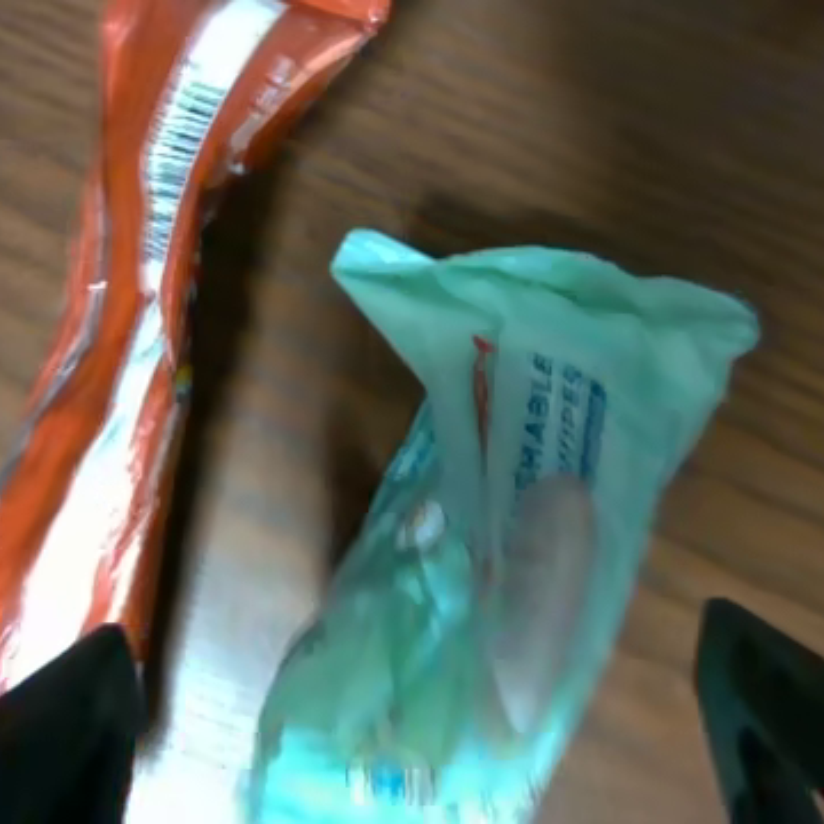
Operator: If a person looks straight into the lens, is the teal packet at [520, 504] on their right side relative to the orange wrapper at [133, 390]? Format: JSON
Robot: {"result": "no"}
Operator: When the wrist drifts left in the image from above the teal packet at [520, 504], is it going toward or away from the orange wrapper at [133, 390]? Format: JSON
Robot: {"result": "toward"}
